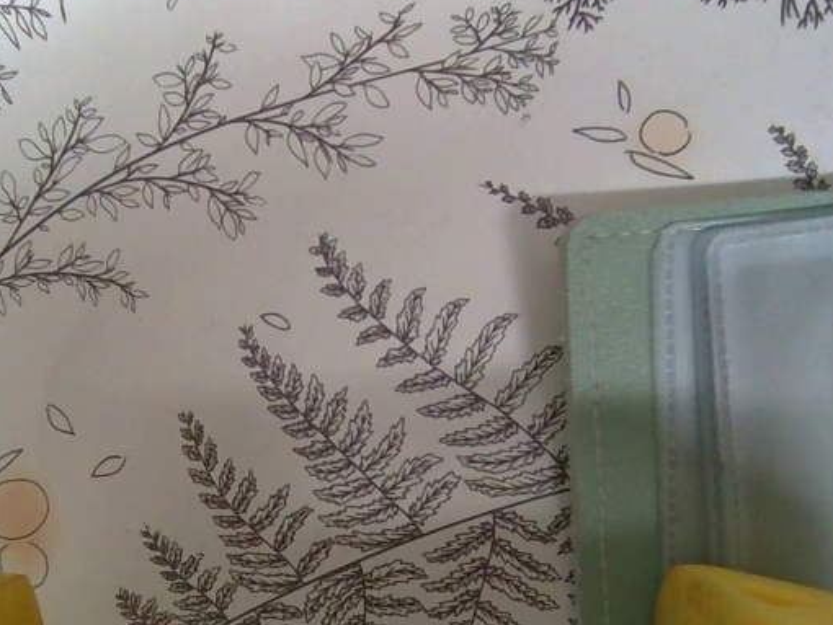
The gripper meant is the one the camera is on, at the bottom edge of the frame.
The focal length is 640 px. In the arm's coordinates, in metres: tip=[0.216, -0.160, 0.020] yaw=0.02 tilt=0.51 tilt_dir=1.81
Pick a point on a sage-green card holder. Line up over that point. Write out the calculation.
Sage-green card holder: at (714, 312)
Going straight down, the gripper lands at: (359, 578)
Gap right in the image: about 0.051 m
Gap up in the image: about 0.041 m
Image right, in the arm's axes = (cos(yaw), sin(yaw)) = (cos(0.02), sin(0.02)) = (1.000, 0.020)
Image up, in the arm's axes = (-sin(yaw), cos(yaw)) = (-0.020, 1.000)
Move = gap right * image right + gap up * image up = 0.051 * (1.000, 0.020) + 0.041 * (-0.020, 1.000) = (0.050, 0.042) m
Target = tip + move = (0.216, -0.160) + (0.050, 0.042) = (0.266, -0.118) m
Distance to move = sqrt(0.050^2 + 0.042^2) = 0.065 m
Lined up before moving (within 0.02 m)? 0.065 >= 0.02, so no
